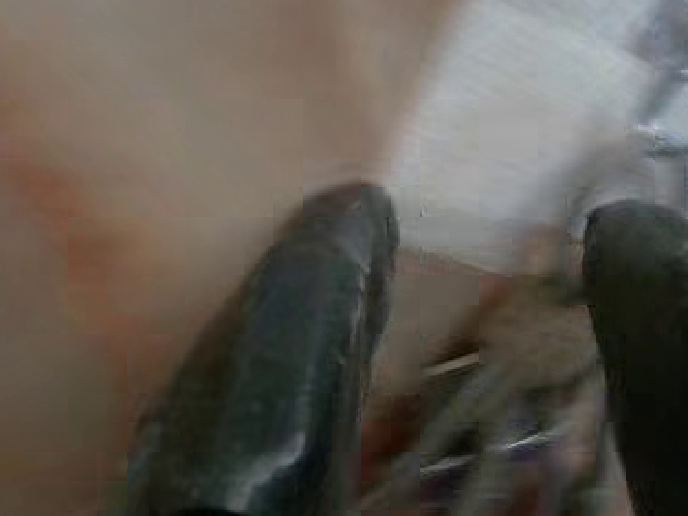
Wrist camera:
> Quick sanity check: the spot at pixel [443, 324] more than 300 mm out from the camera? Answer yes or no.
no
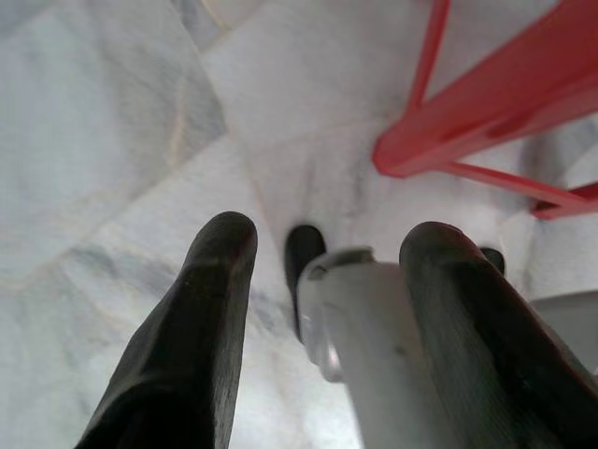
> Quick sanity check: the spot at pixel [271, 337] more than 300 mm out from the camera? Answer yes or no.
yes
